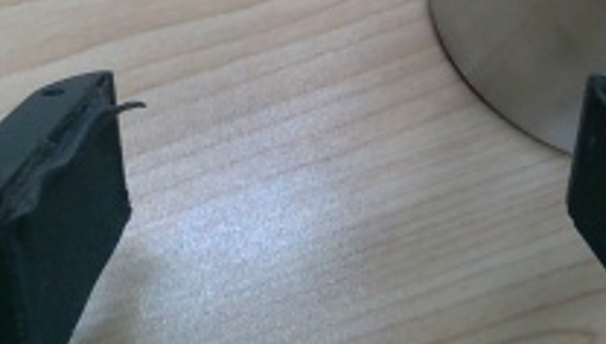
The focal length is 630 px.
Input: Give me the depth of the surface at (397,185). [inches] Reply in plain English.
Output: The depth of the surface at (397,185) is 5.5 inches.
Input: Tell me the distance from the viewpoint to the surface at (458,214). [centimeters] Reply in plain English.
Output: From the viewpoint of this photo, the surface at (458,214) is 14.0 centimeters away.
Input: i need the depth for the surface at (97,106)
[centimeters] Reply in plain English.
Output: Measured from the camera, the surface at (97,106) is 9.1 centimeters away.
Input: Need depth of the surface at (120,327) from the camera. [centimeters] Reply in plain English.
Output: Measured from the camera, the surface at (120,327) is 11.9 centimeters away.
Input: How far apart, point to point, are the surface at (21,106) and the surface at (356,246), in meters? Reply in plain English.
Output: The surface at (356,246) lies at a distance from the surface at (21,106) of about 0.072 meters.
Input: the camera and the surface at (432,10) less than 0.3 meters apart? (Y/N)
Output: Y.
